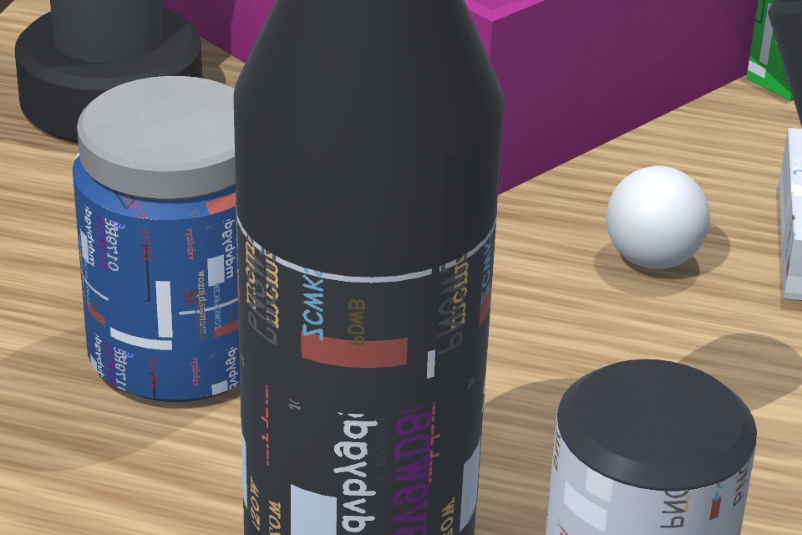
the ball at <657, 217> z distance from camera (cm): 76.8
the jar at <159, 237> z distance from camera (cm): 66.4
the point at <340, 221> z distance from camera (cm): 51.3
the point at <130, 163> z distance from camera (cm): 65.4
the point at <528, 309> z distance from camera (cm): 76.9
